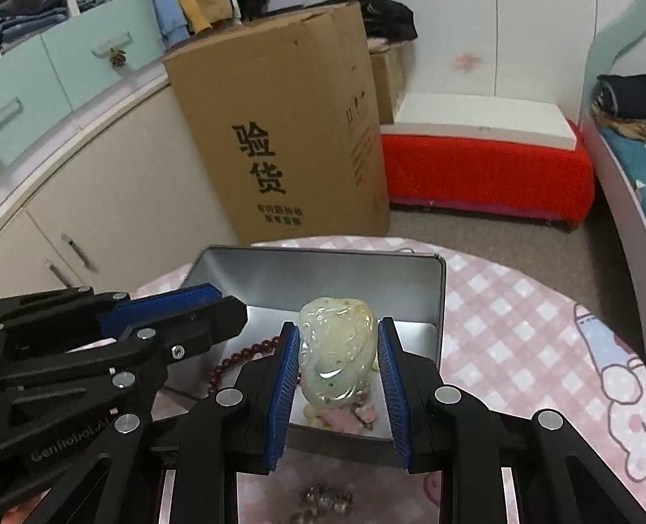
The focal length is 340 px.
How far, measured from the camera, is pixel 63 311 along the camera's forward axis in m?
0.114

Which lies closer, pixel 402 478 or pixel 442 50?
pixel 402 478

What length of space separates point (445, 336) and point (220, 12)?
1106mm

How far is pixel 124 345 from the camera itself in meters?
0.092

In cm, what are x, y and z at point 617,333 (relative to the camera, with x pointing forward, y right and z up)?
(76.3, 93.2, -23.8)

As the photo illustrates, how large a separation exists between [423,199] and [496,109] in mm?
458

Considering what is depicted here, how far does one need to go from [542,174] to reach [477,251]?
36.8 centimetres

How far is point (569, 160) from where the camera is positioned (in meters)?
0.872

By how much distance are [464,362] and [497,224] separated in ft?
3.901

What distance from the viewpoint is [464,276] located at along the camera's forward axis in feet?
0.766

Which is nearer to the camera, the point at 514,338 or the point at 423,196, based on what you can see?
the point at 514,338

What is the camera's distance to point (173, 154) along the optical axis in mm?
869

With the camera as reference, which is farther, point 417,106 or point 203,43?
point 417,106

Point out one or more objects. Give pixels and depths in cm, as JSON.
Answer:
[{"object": "pale jade pendant", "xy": [339, 351], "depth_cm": 13.2}]

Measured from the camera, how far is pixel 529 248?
43.02 inches

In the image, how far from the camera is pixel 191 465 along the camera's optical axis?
2.20 inches

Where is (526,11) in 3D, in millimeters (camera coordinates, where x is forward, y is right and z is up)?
(824, 737, 915)

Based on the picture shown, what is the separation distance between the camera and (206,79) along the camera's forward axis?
2.350 feet
